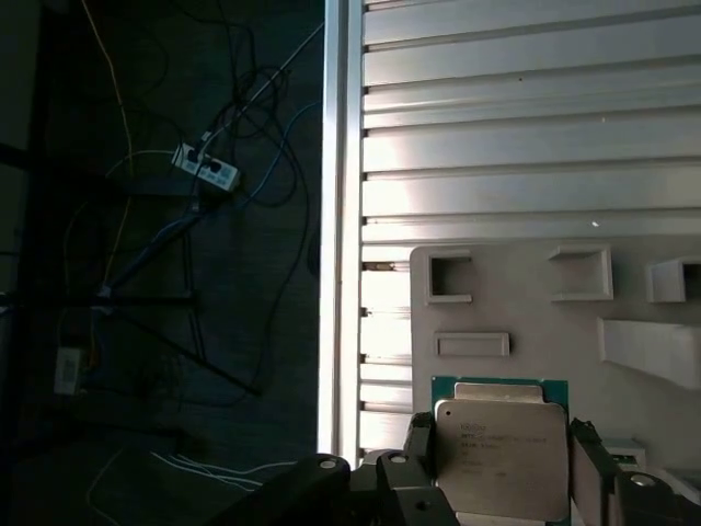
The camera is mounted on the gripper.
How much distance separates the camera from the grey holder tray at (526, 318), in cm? 33.3 centimeters, roughly.
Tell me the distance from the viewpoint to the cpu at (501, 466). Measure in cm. Its depth is about 14.4 centimeters.
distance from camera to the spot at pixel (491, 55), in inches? 14.0 inches.
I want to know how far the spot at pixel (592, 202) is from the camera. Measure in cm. It's roughly 33.1 centimeters from the lens.
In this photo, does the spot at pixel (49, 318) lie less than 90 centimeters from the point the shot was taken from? No.
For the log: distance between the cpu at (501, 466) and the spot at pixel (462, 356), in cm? Around 20.1 centimeters, point to point.
